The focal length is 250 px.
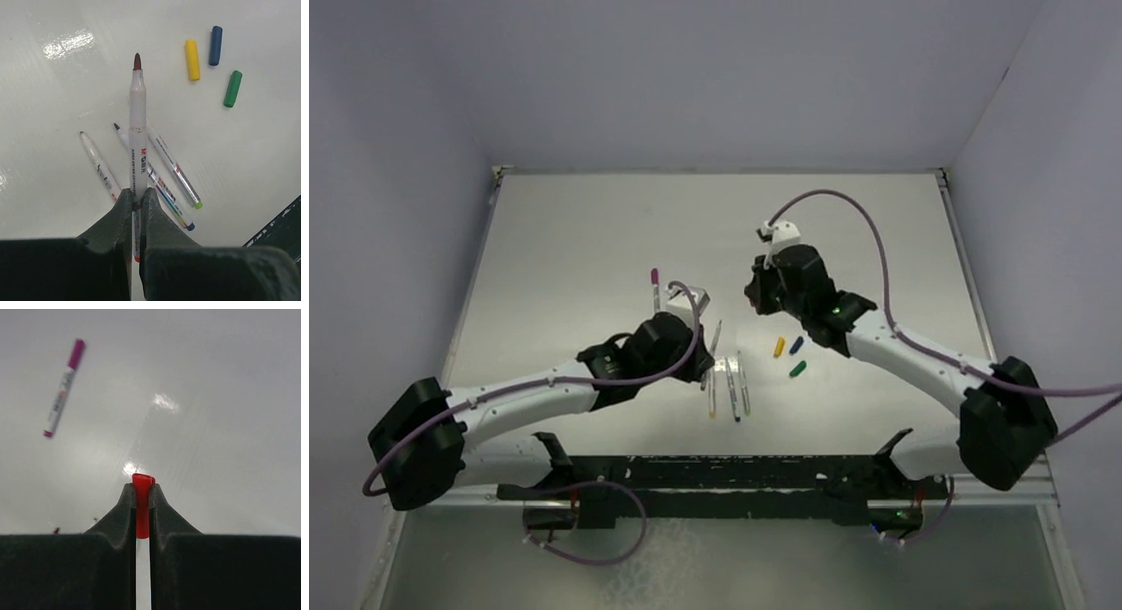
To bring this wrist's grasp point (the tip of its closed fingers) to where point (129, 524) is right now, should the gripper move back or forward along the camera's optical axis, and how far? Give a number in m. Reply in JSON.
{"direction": "back", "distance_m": 0.064}

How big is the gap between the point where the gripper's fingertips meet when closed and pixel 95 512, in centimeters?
17.2

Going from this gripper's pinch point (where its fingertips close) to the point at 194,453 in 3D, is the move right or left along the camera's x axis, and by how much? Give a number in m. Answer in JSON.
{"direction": "right", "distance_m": 0.056}

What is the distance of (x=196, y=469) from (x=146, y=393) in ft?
0.371

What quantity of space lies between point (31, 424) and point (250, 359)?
0.961 ft

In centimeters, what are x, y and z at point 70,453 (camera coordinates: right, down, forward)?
(-10.4, -0.8, 31.8)

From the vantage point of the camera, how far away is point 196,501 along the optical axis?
0.281 m

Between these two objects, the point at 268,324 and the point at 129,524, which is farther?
the point at 268,324

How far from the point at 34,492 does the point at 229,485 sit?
0.247m

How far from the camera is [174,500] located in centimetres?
28.6

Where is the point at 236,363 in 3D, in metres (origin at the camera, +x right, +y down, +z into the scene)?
(0.101, -0.113, 0.292)

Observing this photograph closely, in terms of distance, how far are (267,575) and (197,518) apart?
0.839 feet

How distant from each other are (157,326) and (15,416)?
9.01 inches

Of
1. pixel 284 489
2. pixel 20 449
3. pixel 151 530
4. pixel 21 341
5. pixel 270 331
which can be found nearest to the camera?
pixel 151 530

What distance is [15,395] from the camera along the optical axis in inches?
13.57

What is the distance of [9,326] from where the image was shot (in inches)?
14.22

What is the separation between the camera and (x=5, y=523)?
0.323 metres

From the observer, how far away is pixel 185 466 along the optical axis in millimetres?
288

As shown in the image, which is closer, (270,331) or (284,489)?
(284,489)

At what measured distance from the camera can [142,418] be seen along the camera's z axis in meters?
0.305

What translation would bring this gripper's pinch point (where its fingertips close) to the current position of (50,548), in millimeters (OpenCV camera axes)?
(-9, -6, -116)

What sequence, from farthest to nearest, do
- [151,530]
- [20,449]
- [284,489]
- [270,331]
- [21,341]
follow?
[21,341]
[20,449]
[270,331]
[284,489]
[151,530]

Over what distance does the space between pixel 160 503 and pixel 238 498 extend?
0.626 feet

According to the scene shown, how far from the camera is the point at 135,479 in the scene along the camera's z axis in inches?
5.46

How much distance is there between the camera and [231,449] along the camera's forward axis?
11.07 inches

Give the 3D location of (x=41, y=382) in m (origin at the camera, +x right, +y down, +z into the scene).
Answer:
(-0.152, -0.108, 0.339)
